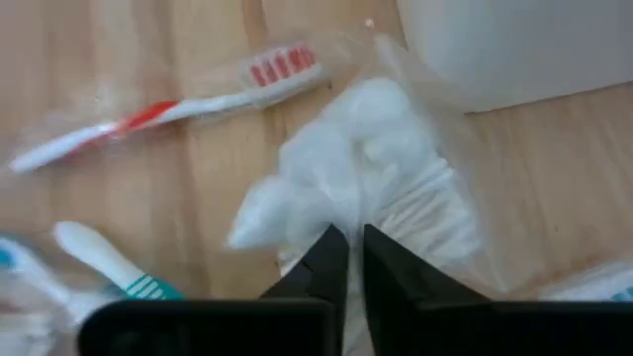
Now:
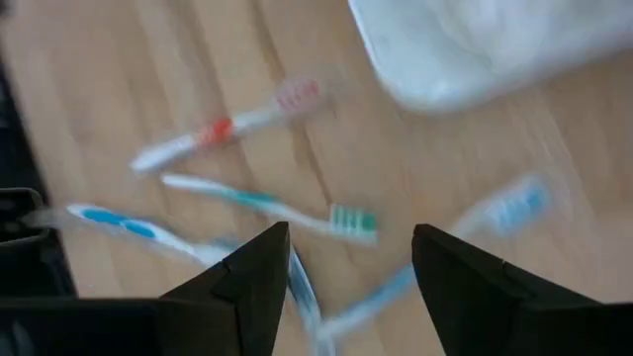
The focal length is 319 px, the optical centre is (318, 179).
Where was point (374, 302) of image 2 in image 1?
out of view
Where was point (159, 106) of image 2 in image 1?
[83, 69]
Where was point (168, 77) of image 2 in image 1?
[106, 33]
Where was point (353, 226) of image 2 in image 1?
hidden
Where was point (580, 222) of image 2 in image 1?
out of view
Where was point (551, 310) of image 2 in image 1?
on the gripper
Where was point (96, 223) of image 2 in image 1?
out of view
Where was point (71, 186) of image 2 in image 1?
out of view
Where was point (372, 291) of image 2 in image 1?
out of view
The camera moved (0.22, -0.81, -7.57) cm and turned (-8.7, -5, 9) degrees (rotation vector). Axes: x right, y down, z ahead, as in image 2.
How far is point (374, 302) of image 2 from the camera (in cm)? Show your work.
In image 1: out of view, so can't triangulate
Estimated depth ≈ 20.2 cm
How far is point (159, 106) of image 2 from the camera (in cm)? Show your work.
In image 1: (83, 69)
Lens distortion: small
Corrected for the turn = (83, 69) rotated by (8.7, 5, -9) degrees = (94, 57)
Disparity in x = 94 - 159 = -65 px
Pixels from centre = 94 - 318 = -224 px
Depth = (focal length · move right - pixels from centre · move ahead) / disparity = (319 · 0.22 - (-224) · (-7.57)) / (-65) = (70.18 - 1695.68) / (-65) = -1625.5 / (-65) = 25.0 cm
